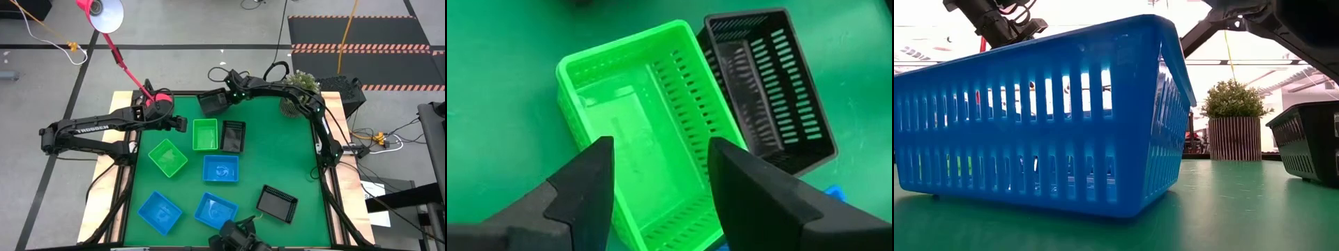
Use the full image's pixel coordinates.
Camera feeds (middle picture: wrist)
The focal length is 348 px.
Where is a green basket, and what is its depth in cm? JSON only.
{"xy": [648, 146], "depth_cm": 29.6}
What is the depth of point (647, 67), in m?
0.311
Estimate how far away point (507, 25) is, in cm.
27.5
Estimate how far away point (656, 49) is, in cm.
29.2
